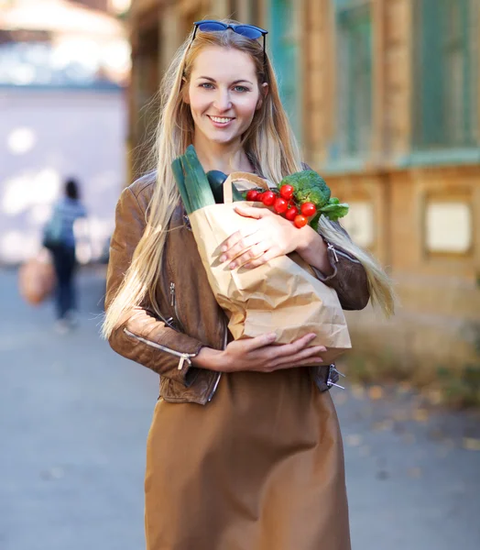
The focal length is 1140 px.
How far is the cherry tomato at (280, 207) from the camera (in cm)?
283.0
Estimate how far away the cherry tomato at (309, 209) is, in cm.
285.7
